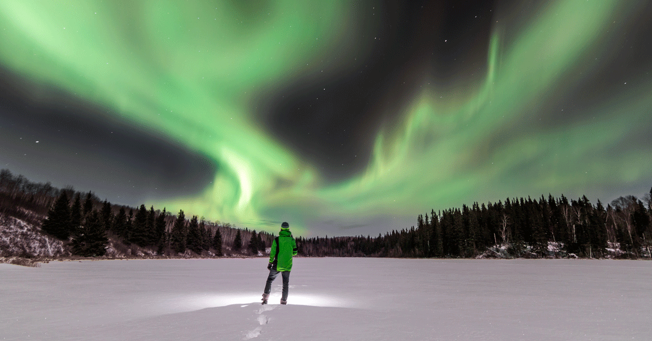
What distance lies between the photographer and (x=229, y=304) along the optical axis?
906cm

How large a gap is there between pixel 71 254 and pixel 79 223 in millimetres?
12196

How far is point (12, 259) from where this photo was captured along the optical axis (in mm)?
32686

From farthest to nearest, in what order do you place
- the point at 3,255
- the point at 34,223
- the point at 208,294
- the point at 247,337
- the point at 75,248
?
the point at 34,223 → the point at 75,248 → the point at 3,255 → the point at 208,294 → the point at 247,337

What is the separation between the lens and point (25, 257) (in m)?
40.6

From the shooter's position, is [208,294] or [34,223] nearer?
[208,294]

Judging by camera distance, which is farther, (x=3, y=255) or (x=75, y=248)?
(x=75, y=248)

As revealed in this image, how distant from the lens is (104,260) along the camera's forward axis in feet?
187

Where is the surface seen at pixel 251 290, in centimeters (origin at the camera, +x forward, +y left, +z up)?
(1367, 357, -572)

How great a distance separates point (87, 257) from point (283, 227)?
2942 inches

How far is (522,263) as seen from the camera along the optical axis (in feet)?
175

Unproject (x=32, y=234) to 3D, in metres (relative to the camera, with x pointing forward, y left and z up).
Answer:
(70.53, 73.00, -15.93)

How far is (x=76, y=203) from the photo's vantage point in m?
76.5

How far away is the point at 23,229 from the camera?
7169 cm

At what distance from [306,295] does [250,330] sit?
20.4 feet

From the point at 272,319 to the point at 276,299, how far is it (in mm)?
3650

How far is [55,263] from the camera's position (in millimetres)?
36531

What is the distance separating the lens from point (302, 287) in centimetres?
1517

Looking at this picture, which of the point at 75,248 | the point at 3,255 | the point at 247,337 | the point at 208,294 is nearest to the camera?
the point at 247,337

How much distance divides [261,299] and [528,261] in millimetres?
71867

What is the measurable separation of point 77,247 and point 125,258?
969cm

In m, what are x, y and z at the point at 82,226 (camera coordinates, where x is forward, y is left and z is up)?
(74.70, 64.07, -14.75)

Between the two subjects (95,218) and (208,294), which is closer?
(208,294)
